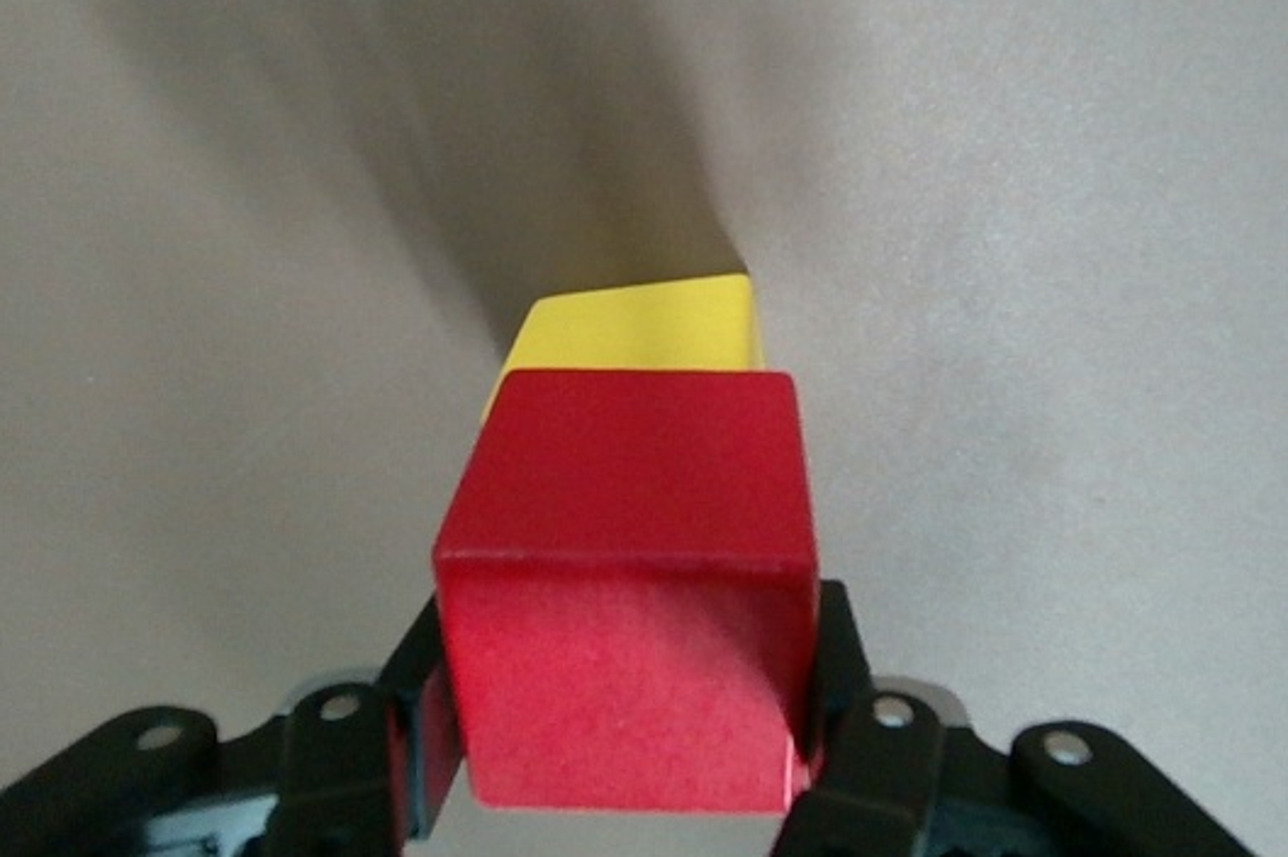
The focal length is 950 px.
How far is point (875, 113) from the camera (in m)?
0.19
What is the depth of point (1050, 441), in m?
0.23
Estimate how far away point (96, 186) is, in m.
0.21
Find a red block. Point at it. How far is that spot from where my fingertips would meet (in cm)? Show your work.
Where the fingertips would meet: at (641, 666), depth: about 16.4 cm
Red block: at (626, 553), depth: about 12.3 cm
Forward = object depth - fingertip depth = 12.3 - 16.4 = -4.1 cm
Right of the fingertips: about 0.1 cm
Down from the fingertips: about -3.0 cm
Distance = sqrt(forward^2 + right^2 + down^2) = sqrt((-4.1)^2 + 0.1^2 + (-3.0)^2) = 5.1 cm
